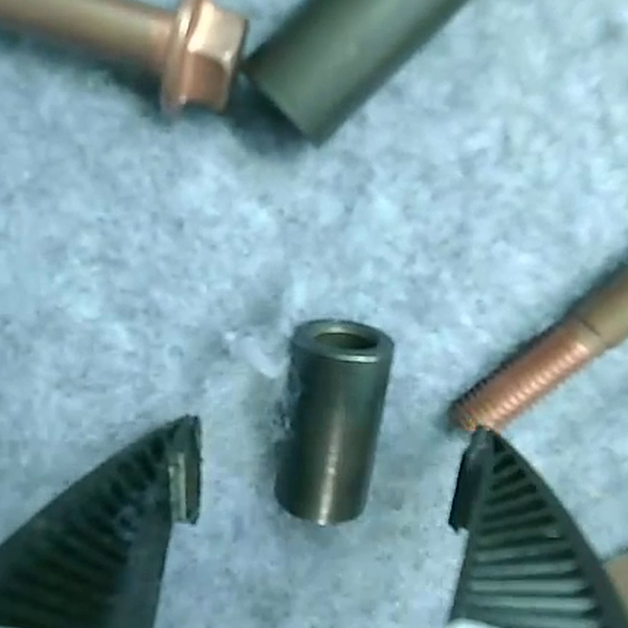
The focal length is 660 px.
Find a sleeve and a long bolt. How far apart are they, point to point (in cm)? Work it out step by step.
Sleeve: pixel (335, 421), depth ≈ 11.2 cm
Long bolt: pixel (44, 8), depth ≈ 9.7 cm
Offset across the image ≈ 7.7 cm
Depth offset = 11.2 − 9.7 = 1.5 cm
Total distance = √(offset across the image² + depth offset²) = √(7.7² + 1.5²) = 7.8 cm
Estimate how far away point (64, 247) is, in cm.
11.6
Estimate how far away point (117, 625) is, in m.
0.082
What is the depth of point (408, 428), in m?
0.130
